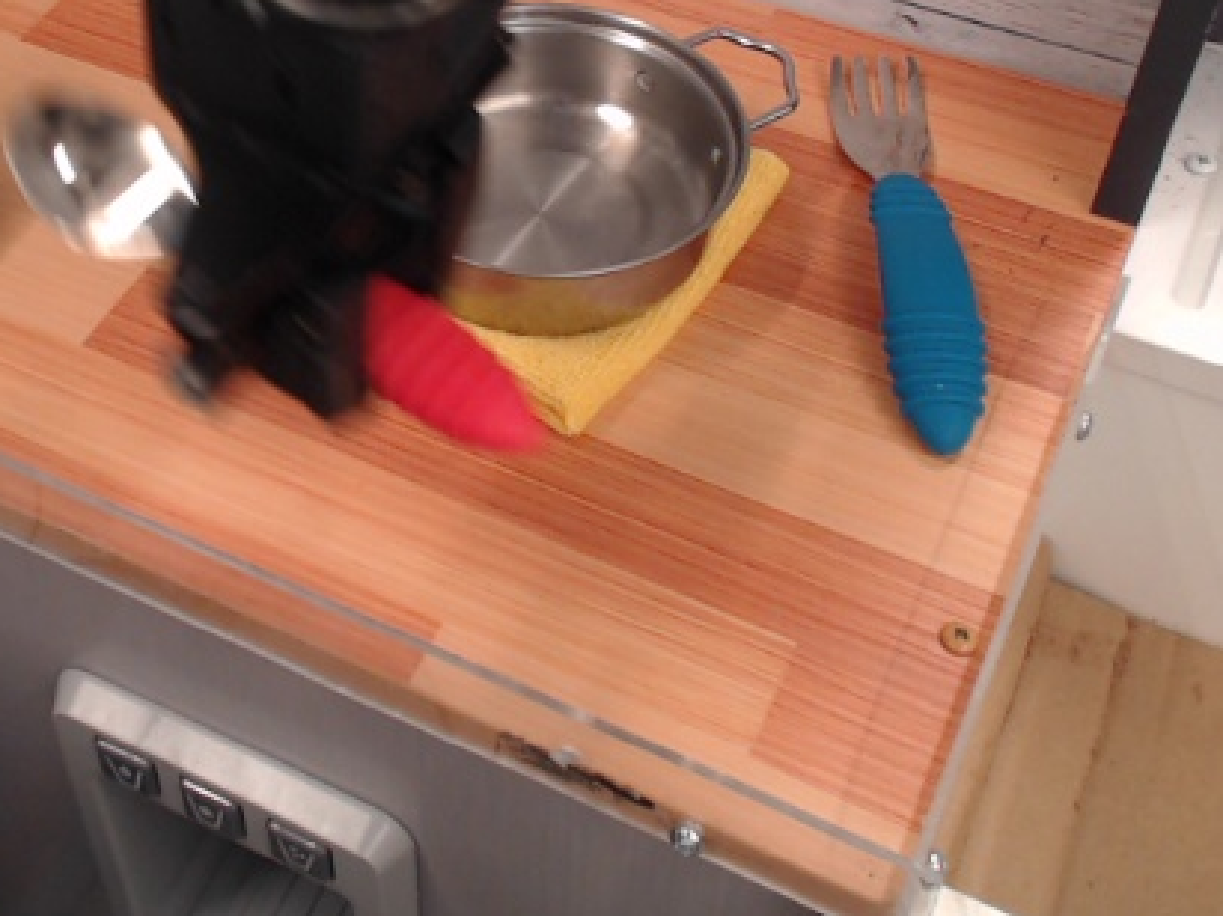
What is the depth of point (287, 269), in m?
0.311
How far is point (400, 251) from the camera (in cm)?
36.8
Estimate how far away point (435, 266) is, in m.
0.364
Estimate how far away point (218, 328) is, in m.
0.304
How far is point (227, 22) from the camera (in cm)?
29.8
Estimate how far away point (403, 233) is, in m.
0.363
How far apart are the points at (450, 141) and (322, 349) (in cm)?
4.8
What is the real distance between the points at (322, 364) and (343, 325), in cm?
0.9
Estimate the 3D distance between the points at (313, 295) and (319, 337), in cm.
1.1
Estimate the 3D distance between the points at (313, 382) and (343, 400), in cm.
1.5
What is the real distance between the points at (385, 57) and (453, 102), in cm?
5.4
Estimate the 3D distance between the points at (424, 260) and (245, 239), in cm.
7.2
